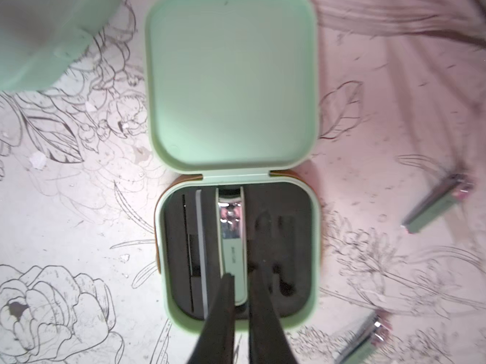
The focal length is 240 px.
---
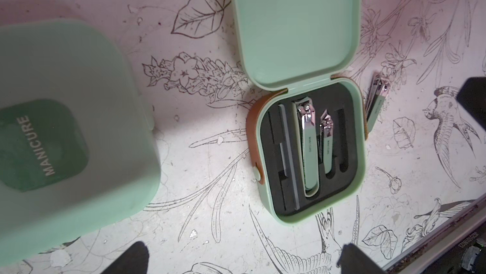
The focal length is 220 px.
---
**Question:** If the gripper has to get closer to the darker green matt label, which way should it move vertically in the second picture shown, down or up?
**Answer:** Up.

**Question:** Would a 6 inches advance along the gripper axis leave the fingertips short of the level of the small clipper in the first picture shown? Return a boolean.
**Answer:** False

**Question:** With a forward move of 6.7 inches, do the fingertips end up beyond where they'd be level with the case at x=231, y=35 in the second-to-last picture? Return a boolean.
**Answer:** True

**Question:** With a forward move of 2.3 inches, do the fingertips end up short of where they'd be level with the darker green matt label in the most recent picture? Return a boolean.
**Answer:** False

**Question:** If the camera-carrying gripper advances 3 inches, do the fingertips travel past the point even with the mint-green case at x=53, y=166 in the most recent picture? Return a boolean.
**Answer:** True

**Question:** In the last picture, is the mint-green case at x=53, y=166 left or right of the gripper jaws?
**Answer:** Left.

